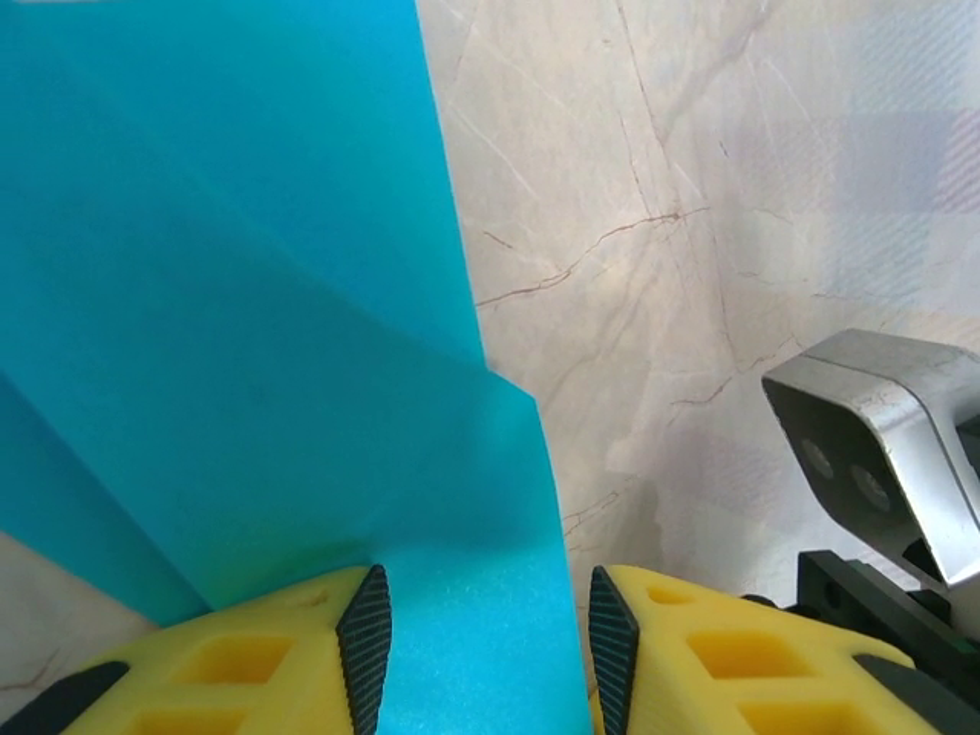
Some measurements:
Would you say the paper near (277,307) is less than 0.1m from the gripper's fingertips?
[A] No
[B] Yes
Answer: B
